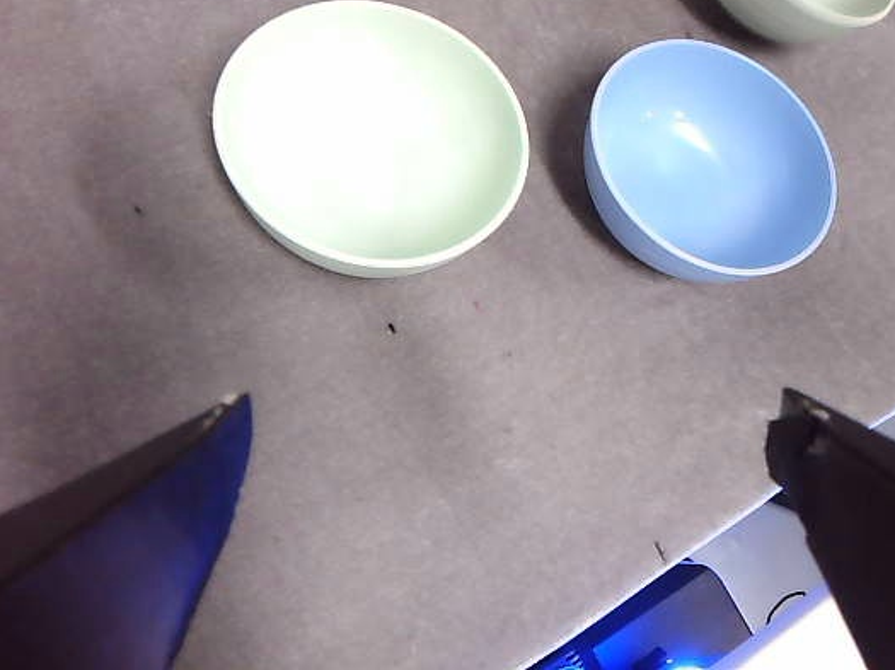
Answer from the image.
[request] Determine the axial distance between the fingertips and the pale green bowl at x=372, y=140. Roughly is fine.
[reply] 27 cm
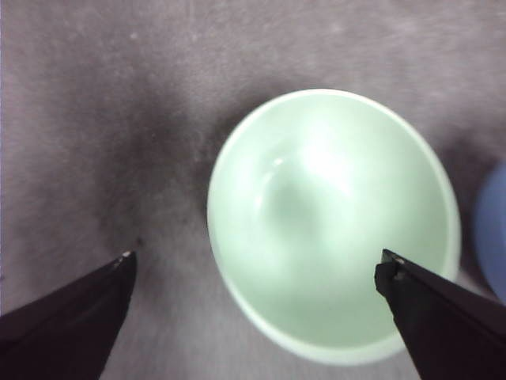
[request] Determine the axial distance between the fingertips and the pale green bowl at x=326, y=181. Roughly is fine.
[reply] 11 cm
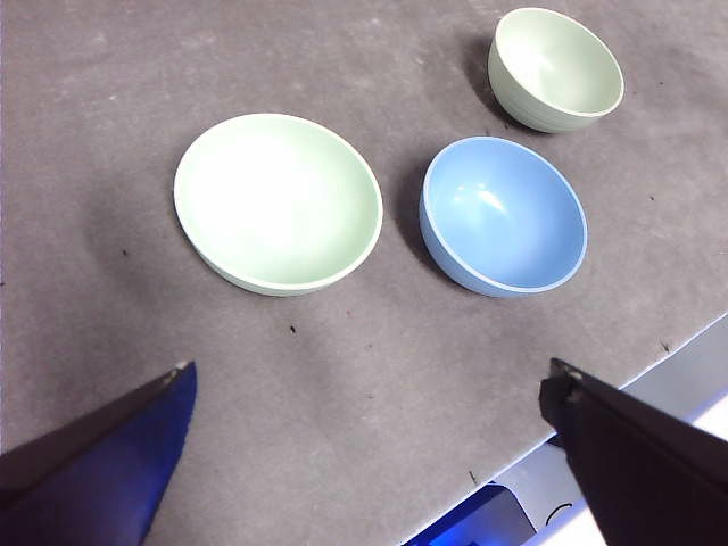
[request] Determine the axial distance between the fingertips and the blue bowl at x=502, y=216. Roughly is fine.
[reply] 32 cm
